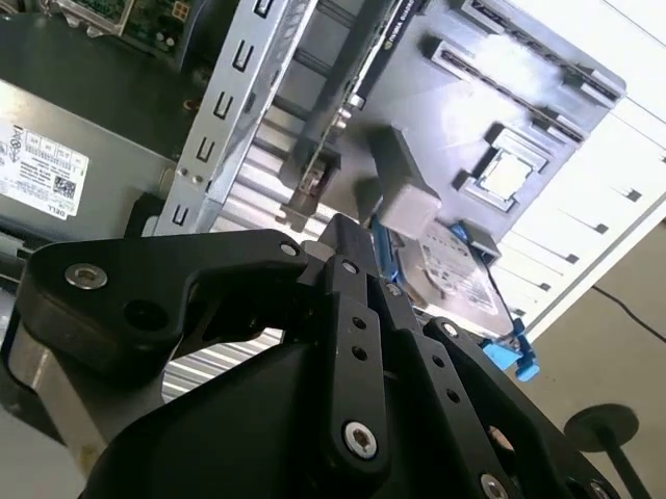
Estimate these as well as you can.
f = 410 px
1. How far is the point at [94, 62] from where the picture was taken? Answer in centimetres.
Roughly 25.0 centimetres.
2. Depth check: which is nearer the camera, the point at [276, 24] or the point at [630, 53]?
That's the point at [276, 24].
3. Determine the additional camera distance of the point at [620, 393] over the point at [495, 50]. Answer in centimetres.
by 141.6 centimetres
